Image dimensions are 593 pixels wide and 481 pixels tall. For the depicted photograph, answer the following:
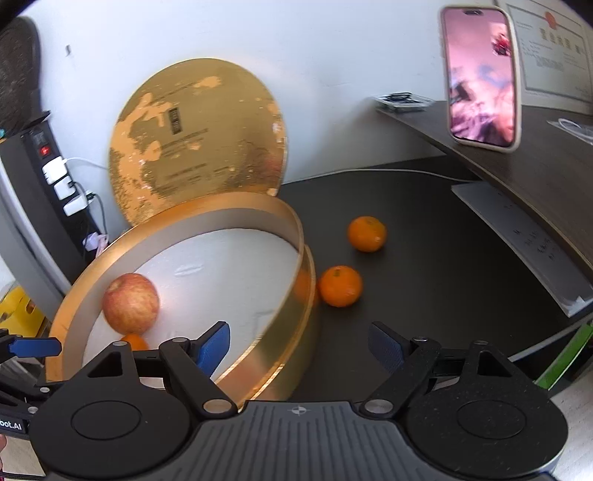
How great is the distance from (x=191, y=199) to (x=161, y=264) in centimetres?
12.5

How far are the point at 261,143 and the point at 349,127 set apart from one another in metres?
0.20

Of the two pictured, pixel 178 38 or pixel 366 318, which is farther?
pixel 178 38

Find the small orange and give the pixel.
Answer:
(134, 341)

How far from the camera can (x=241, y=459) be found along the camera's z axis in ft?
0.12

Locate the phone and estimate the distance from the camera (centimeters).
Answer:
(481, 74), 18.3 centimeters

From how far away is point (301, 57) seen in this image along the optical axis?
1.364 feet

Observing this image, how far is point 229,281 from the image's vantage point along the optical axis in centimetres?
34.3

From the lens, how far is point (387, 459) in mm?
37

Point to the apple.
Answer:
(131, 302)

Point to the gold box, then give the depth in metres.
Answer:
(297, 326), 0.207 metres

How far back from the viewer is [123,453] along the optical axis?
0.03m

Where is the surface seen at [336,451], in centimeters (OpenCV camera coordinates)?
(0.7, 3.5, 4.1)

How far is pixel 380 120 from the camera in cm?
49.5

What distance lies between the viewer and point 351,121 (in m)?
0.50

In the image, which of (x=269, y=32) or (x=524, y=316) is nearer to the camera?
(x=524, y=316)

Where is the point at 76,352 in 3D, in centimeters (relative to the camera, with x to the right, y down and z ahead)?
(-31.9, 13.3, 27.8)

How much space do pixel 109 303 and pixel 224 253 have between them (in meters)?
0.18

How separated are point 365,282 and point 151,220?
356mm

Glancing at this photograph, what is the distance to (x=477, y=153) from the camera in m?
0.22

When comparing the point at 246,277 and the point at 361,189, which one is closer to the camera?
the point at 246,277
